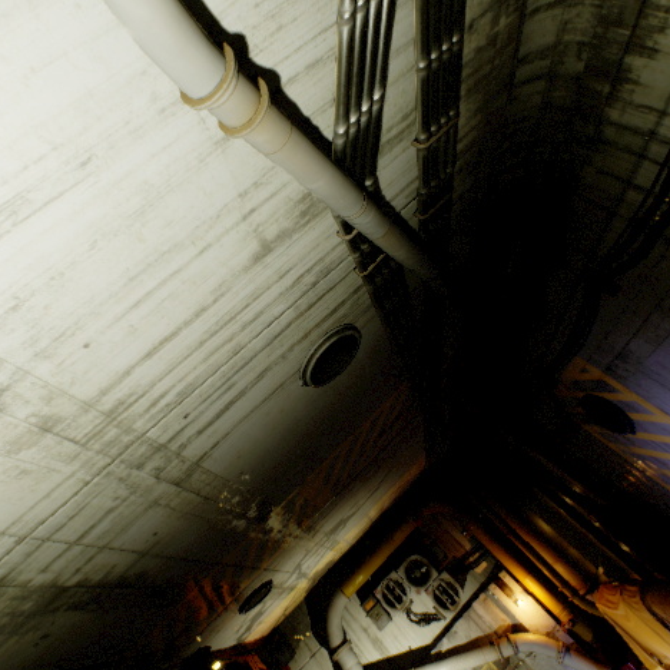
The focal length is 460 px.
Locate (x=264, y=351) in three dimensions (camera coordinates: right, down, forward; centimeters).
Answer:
(-66, 14, 410)

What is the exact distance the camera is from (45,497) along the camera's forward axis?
3257 millimetres

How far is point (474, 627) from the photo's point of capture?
12556 millimetres

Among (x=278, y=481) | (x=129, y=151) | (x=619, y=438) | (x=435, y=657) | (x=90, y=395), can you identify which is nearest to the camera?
(x=129, y=151)

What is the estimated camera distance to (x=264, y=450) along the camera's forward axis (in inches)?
213

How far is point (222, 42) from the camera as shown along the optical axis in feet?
6.52

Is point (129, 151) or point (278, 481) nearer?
point (129, 151)

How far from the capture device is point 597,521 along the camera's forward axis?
11192mm

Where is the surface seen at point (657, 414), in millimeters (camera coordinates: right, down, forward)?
(4550, 1104, 6953)

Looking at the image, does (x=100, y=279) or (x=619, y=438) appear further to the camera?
(x=619, y=438)

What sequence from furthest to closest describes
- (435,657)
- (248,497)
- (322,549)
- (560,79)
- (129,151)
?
1. (435,657)
2. (322,549)
3. (248,497)
4. (560,79)
5. (129,151)

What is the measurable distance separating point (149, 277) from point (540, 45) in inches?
153

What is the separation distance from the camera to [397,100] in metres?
3.27

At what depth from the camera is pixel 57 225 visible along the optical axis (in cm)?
211

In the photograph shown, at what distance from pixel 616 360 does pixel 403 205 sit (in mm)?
4431

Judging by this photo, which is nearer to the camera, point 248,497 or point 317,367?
point 317,367

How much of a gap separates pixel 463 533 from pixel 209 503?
33.9 ft

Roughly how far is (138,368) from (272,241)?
4.28ft

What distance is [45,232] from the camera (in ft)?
6.85

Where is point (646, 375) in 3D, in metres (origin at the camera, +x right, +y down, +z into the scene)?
(4.14, 0.52, 6.52)

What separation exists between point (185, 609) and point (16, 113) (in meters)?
7.31

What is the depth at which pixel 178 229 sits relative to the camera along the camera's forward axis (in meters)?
2.62

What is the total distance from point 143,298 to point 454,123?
2.81m
